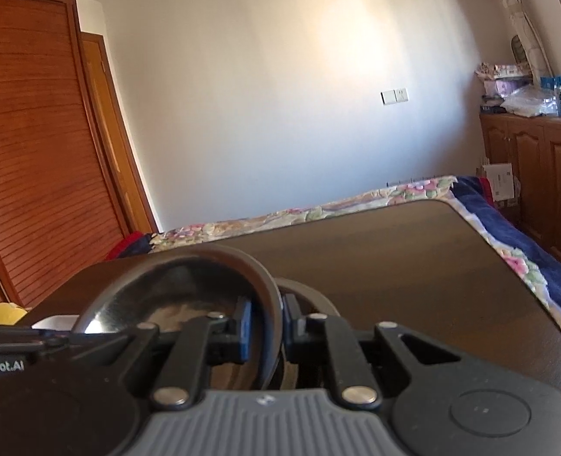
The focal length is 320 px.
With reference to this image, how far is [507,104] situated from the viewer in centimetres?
130.8

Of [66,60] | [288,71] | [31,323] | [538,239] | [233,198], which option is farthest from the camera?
[233,198]

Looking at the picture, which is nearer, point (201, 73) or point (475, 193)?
point (475, 193)

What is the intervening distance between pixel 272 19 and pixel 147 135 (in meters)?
1.25

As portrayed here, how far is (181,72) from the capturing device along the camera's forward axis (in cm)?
200.6

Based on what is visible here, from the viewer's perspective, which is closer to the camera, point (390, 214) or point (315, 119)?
point (390, 214)

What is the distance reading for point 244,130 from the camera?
6.832ft

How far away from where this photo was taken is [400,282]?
0.26 meters

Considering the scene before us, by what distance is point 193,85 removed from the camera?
2025mm

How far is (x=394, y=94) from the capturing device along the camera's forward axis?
181.4cm

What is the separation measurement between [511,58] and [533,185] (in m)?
1.00

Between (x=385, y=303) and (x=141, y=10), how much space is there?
2629 millimetres

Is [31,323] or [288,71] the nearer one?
[31,323]

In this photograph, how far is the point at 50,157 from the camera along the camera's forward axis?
3.213 feet

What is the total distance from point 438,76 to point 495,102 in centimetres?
41.3

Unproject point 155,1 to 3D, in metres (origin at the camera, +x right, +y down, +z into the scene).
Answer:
(-0.923, -1.708, 1.826)

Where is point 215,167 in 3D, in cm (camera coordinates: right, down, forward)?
(-46.0, -42.7, 221.1)

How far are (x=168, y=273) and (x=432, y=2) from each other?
2.27m

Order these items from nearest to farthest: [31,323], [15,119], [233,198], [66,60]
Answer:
[31,323] → [15,119] → [66,60] → [233,198]

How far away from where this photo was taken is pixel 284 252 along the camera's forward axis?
1.266 ft

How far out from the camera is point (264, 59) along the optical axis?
189.1cm

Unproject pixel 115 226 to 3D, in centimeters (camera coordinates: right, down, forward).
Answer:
(-74.7, -0.8, 132.0)

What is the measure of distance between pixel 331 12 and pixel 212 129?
114.4 centimetres
